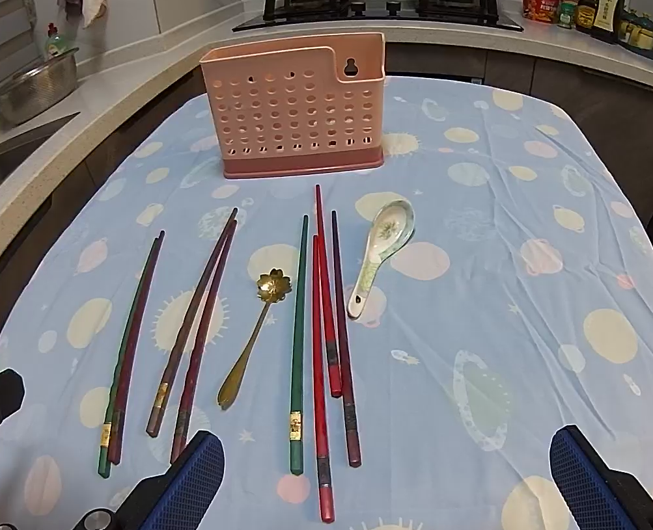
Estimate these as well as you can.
the chopsticks seen at (x=318, y=356) z-depth: 27.1 centimeters
far object the soup spoon seen at (x=381, y=256) vs the spot at pixel (x=205, y=114): the spot at pixel (x=205, y=114)
the soup spoon seen at (x=381, y=256) ↔ the chopsticks seen at (x=318, y=356) distance: 10.8 centimeters
the spot at pixel (x=504, y=369) camera range: 24.8 centimeters
camera range to the spot at pixel (x=132, y=34): 88.6 centimeters
